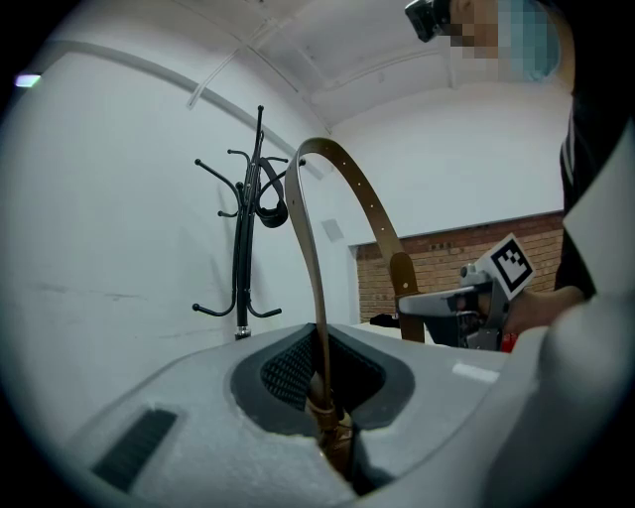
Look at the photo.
From the camera, how far is the spot at [426, 227]? A rough figure will do. 107 cm
Any idea how far the spot at [426, 227] is from the spot at [185, 212]? A rough figure will do. 156 cm
Need the closer of the spot at [431, 189] and the spot at [271, 118] to the camera. the spot at [271, 118]
depth of the spot at [248, 274]
A rough figure will do. 43 cm
